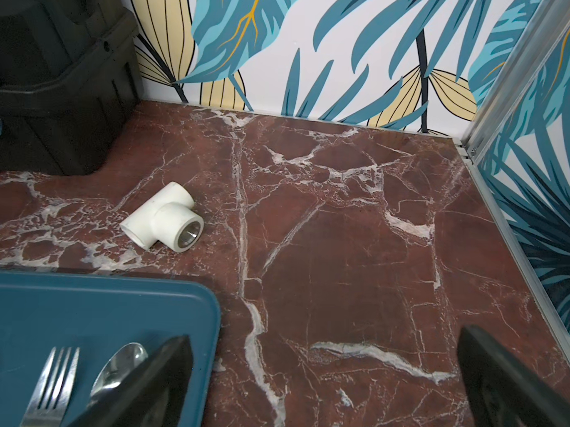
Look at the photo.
Sideways adjustment for the fork at pixel (49,400) in centimeters?
Answer:
19.2 cm to the left.
The tray at pixel (8,315) sideways from the fingers: how far in centimeters?
Answer:
25.6 cm to the left.
From the hand camera, give the fork at pixel (49,400)'s vertical offset from the gripper centerline. In centimeters, please.
Answer:
12.5 cm down.
